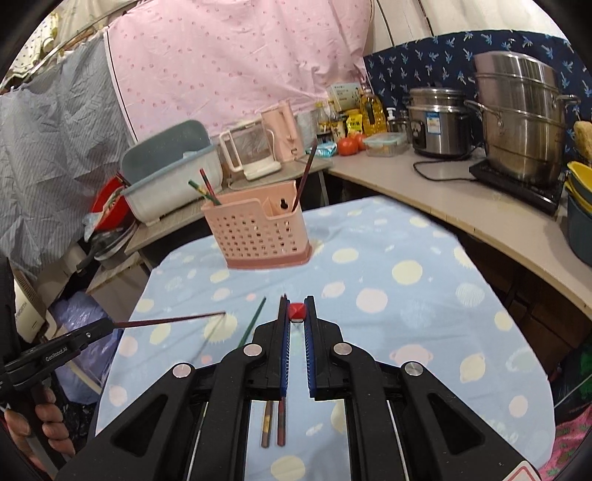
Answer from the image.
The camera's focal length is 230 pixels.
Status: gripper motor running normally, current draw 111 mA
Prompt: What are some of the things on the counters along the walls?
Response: There are steel pots, a pink kettle, a glass jug with a white handle, tomatoes, bottles and plastic tubs.

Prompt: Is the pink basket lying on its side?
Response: No, the basket is standing upright on the table.

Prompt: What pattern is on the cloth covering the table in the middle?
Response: It has pale round spots and shell-like shapes on a light blue background.

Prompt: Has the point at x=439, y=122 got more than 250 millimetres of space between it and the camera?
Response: Yes.

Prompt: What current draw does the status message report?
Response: 111 mA

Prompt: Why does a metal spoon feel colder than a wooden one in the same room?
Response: Metal conducts heat away from your hand faster than wood does.

